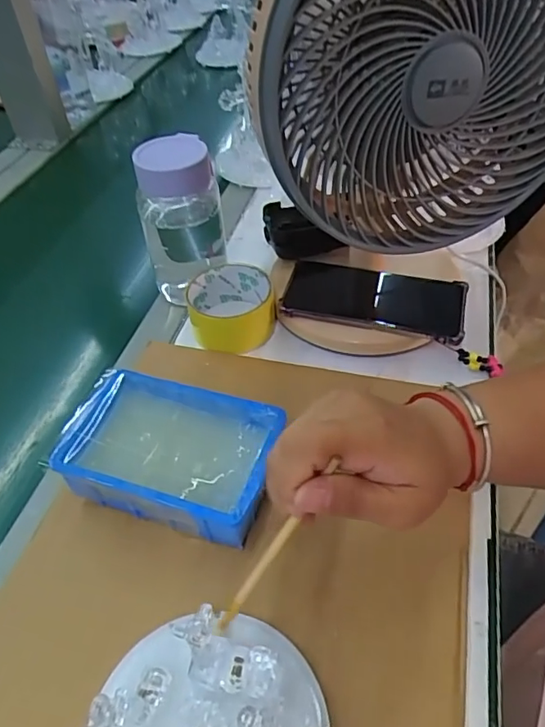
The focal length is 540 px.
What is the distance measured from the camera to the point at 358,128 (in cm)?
34.0

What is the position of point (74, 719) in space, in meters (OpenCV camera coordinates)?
(-0.120, 0.215, 0.329)

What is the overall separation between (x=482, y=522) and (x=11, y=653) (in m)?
0.32

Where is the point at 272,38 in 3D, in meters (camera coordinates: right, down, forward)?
(0.000, -0.170, 0.285)

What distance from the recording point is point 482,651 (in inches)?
12.91

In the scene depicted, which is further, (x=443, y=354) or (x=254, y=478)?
(x=443, y=354)

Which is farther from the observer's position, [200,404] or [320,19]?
[200,404]

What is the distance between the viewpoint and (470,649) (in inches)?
12.94

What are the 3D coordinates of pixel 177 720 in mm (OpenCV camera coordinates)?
(-51, 192, 292)

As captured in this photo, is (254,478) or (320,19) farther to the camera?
(254,478)

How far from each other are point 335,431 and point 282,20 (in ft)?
0.69

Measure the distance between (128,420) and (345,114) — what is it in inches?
10.10

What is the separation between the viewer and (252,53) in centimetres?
32.3

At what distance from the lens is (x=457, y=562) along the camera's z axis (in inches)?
14.12

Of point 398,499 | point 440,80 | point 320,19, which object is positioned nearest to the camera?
point 398,499

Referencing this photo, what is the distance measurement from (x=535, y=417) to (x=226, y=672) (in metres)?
0.23

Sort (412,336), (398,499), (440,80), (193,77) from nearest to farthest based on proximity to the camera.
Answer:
(398,499)
(440,80)
(412,336)
(193,77)

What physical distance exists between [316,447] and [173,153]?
1.138 feet

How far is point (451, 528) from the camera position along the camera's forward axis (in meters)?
0.37

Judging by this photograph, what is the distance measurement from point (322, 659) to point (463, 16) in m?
0.39

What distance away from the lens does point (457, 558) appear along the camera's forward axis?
36.0cm

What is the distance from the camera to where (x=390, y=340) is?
488mm

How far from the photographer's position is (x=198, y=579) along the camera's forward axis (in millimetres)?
375
